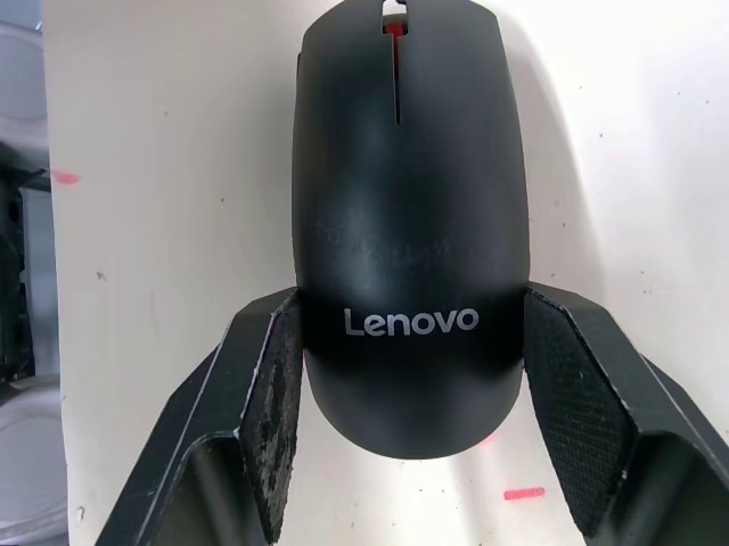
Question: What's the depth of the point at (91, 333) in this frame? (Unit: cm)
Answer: 13.9 centimetres

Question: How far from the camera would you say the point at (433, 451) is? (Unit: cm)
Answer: 9.0 centimetres

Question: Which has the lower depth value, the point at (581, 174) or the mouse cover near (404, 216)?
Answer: the mouse cover near (404, 216)

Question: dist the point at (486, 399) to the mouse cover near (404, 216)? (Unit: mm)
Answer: 40 millimetres

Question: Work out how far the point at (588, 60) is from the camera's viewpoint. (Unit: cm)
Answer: 13.4 centimetres

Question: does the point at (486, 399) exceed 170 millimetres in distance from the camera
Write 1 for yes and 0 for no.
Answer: 0

